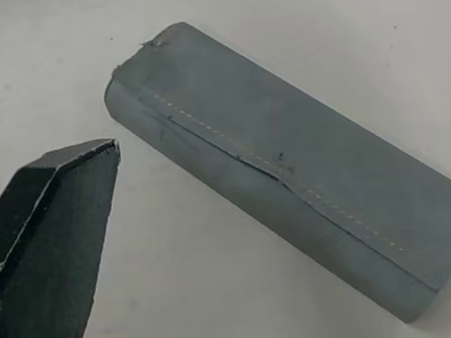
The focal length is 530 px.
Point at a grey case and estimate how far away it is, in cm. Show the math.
Pixel: (290, 167)
Endpoints: (254, 217), (324, 105)
Apparent size = √((324 - 254)² + (217 - 105)²) = 132 px
True size ≈ 5.6 cm
Depth = focal length · true size / apparent size = 530 · 5.6 / 132 = 22.5 cm
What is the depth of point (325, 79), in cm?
25.7
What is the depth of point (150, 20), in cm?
27.6
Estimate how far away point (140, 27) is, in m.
0.273
